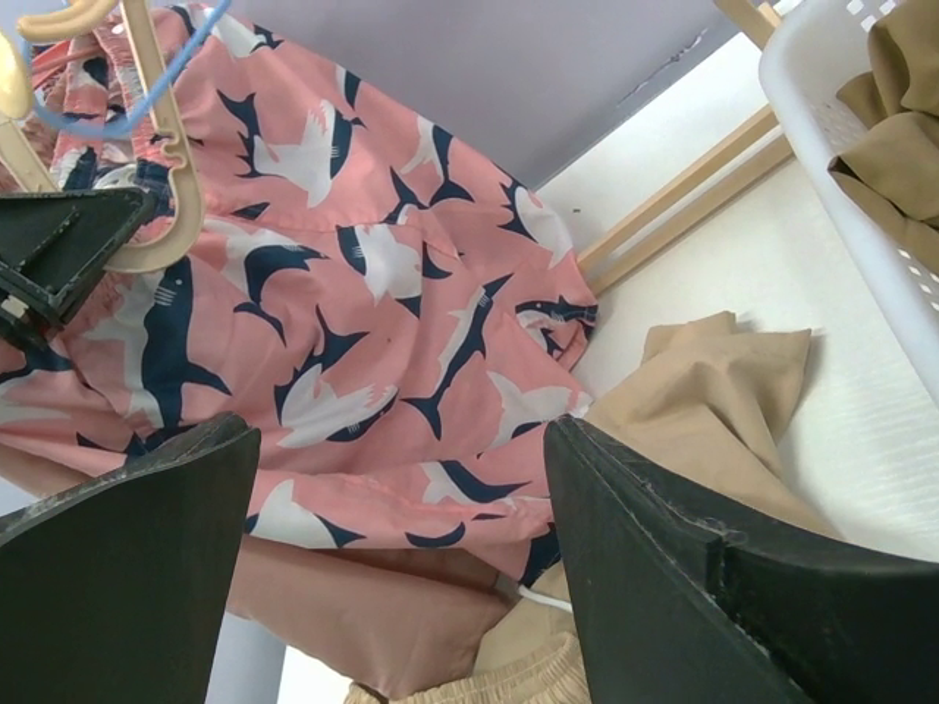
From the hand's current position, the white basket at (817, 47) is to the right.
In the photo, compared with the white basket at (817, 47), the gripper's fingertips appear lower.
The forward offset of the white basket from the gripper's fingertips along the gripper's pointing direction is 28.9 cm.
